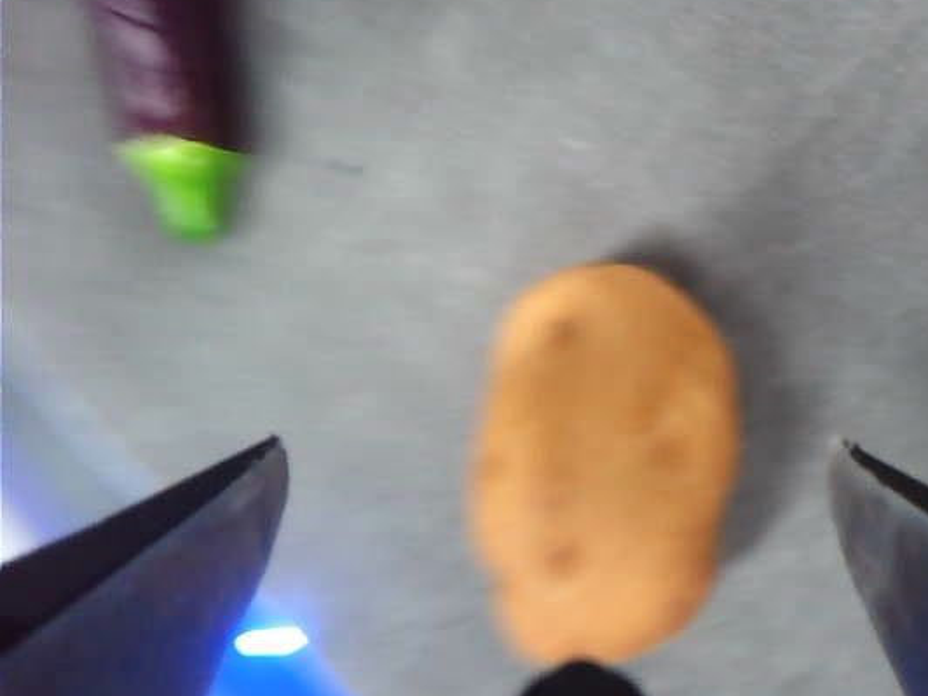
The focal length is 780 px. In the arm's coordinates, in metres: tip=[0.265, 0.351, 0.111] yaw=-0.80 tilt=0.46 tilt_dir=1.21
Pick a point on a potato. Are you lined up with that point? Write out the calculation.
Potato: at (606, 456)
Going straight down, the gripper lands at: (619, 454)
Gap right in the image ≈ -0.003 m
Gap up in the image ≈ 0.000 m
Image right, in the arm's axes = (cos(yaw), sin(yaw)) = (cos(-0.80), sin(-0.80)) = (0.697, -0.717)
Image up, in the arm's axes = (-sin(yaw), cos(yaw)) = (0.717, 0.697)
Move = gap right × image right + gap up × image up = -0.003 × (0.697, -0.717) + 0.000 × (0.717, 0.697) = (-0.002, 0.002) m
New position = tip + move = (0.265, 0.351) + (-0.002, 0.002) = (0.263, 0.353) m
Length of the move = √((-0.002)² + 0.002²) = 0.003 m
Lined up (within 0.02 m)? 0.003 < 0.02, so yes
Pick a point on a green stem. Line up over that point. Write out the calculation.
Green stem: at (189, 184)
Going straight down, the gripper lands at: (619, 454)
Gap right in the image ≈ -0.135 m
Gap up in the image ≈ 0.069 m
Image right, in the arm's axes = (cos(yaw), sin(yaw)) = (cos(-0.80), sin(-0.80)) = (0.697, -0.717)
Image up, in the arm's axes = (-sin(yaw), cos(yaw)) = (0.717, 0.697)
Move = gap right × image right + gap up × image up = -0.135 × (0.697, -0.717) + 0.069 × (0.717, 0.697) = (-0.045, 0.145) m
New position = tip + move = (0.265, 0.351) + (-0.045, 0.145) = (0.220, 0.496) m
Length of the move = √((-0.045)² + 0.145²) = 0.152 m
Lined up before the move (within 0.02 m)? 0.152 ≥ 0.02, so no
